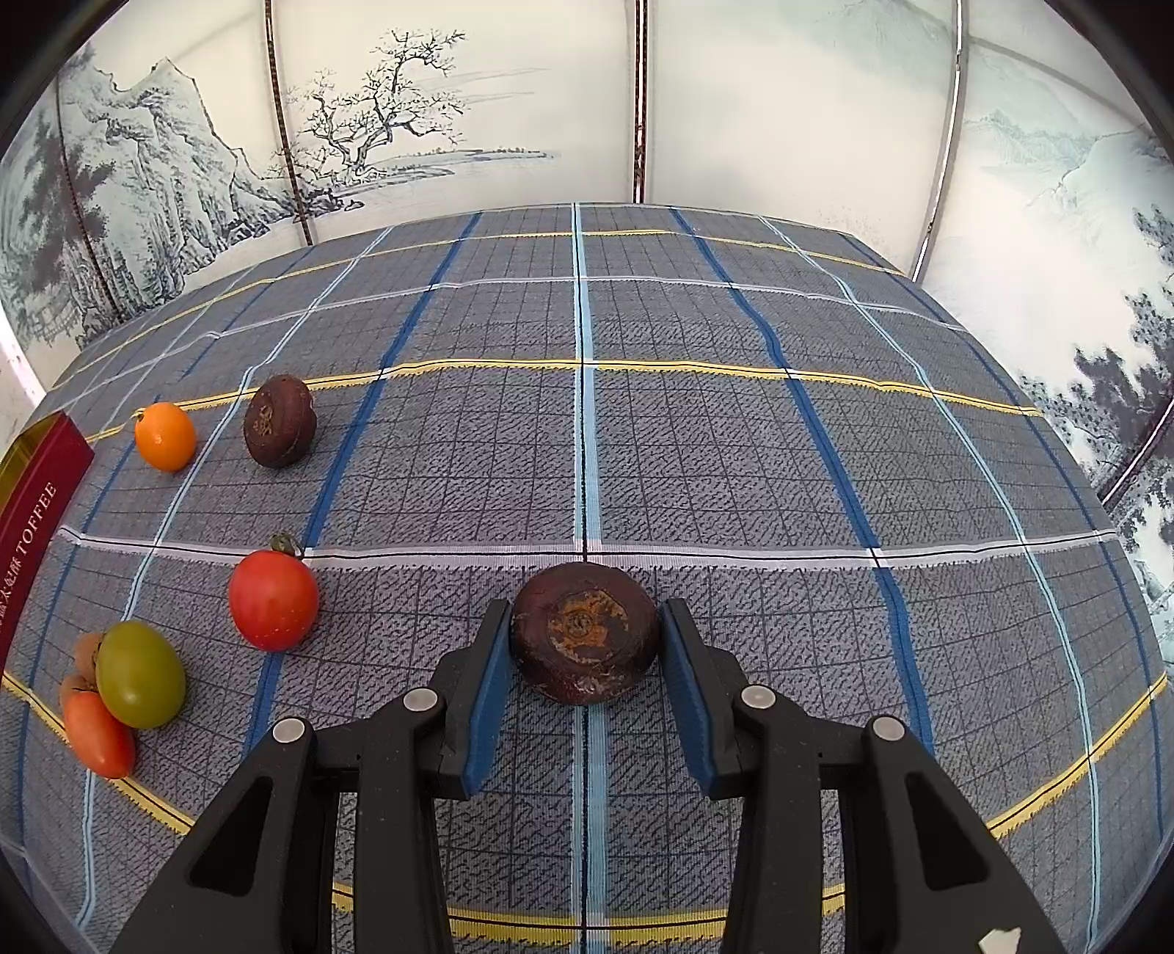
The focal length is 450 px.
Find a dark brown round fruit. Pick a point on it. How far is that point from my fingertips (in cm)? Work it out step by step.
Where the fingertips would meet: at (587, 622), depth ≈ 12.9 cm
Dark brown round fruit: at (582, 630), depth ≈ 10.5 cm
Forward = object depth − fingertip depth = 10.5 − 12.9 = -2.4 cm
Right of the fingertips ≈ -0.1 cm
Down from the fingertips ≈ -0.5 cm
Total distance = √(forward² + right² + down²) = √((-2.4)² + (-0.1)² + (-0.5)²) = 2.5 cm
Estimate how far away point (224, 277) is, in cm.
40.6
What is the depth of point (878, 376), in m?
0.210
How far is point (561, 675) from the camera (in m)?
0.101
